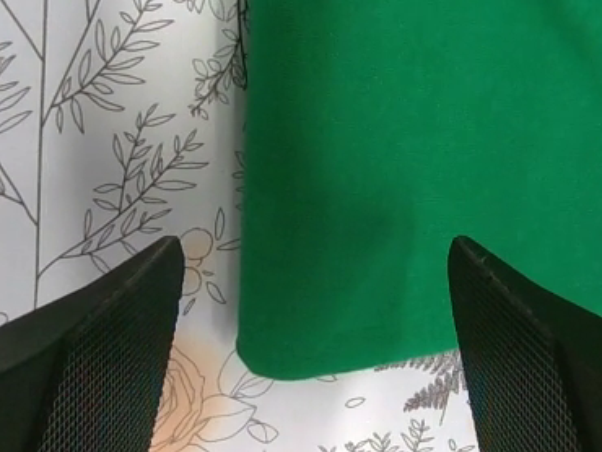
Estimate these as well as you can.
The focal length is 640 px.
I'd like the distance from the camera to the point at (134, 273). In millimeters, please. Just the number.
119
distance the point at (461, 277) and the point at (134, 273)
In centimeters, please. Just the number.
6.7
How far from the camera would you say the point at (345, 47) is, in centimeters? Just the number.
15.6
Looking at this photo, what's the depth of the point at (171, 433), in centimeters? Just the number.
18.7
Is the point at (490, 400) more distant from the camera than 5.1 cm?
yes
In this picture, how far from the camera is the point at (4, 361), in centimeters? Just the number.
8.0
